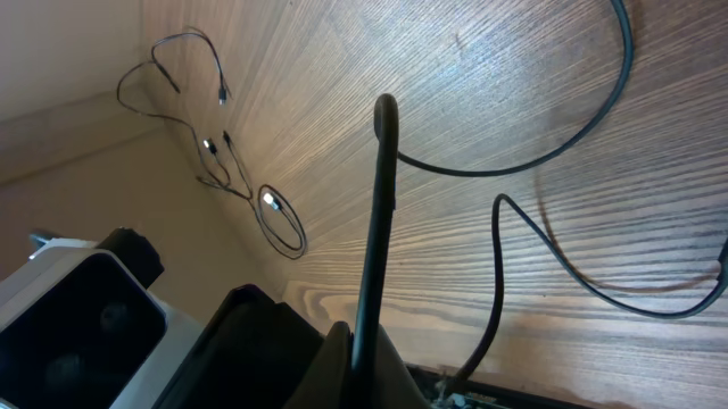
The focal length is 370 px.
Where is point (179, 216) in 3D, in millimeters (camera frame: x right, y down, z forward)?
(-404, 29, 821)

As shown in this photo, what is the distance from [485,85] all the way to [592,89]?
0.070 m

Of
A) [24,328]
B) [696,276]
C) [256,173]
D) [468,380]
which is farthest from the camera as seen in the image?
[256,173]

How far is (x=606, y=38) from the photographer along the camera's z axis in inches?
8.11

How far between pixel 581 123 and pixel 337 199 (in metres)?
0.309

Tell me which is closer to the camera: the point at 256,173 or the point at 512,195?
the point at 512,195

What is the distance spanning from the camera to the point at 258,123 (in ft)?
1.750

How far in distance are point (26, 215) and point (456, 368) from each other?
2.657 feet

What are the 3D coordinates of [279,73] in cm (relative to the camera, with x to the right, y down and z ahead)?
(-9.7, -15.6, 44.0)

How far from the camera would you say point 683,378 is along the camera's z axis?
0.277 meters

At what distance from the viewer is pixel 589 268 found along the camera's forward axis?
11.19 inches

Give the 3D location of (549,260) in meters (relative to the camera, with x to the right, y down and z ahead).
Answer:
(0.158, 0.048, 0.306)

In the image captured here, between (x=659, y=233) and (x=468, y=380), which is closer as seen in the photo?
(x=659, y=233)

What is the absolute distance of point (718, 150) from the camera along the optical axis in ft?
0.648

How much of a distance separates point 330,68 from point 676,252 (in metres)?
0.321

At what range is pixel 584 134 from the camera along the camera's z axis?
239 mm

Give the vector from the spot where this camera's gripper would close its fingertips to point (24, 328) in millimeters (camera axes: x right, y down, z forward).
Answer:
(-90, -1, 3)

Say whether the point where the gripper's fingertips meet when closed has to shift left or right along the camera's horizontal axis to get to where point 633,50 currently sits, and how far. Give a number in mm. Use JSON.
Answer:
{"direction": "right", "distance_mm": 150}

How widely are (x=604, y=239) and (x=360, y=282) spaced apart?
35.7 cm

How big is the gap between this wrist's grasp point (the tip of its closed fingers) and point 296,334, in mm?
46

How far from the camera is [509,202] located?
11.97 inches

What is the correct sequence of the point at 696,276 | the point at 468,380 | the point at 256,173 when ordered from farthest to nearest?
the point at 256,173, the point at 468,380, the point at 696,276

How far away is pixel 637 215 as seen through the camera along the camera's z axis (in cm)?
24.1

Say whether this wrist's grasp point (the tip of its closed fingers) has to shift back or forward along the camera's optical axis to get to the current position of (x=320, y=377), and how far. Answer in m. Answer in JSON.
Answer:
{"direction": "back", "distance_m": 0.031}

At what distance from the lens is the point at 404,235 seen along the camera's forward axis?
0.427 m

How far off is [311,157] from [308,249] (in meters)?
0.203

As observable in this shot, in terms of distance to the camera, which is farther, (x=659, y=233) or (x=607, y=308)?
(x=607, y=308)
